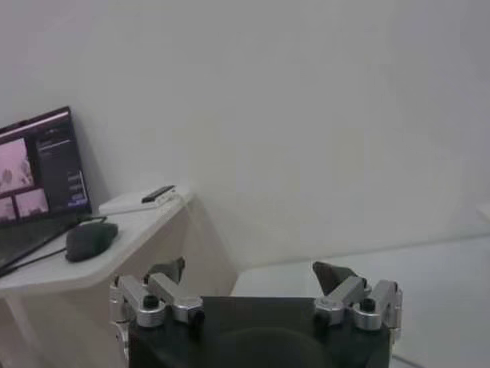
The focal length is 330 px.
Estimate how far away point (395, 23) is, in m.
0.542
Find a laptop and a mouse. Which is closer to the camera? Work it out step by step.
Laptop: at (23, 159), depth: about 78.9 cm
Mouse: at (90, 238), depth: about 48.1 cm
Comparison: 48.1 < 78.9
Closer to the camera: mouse
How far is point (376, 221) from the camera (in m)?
0.640
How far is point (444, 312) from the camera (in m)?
0.462
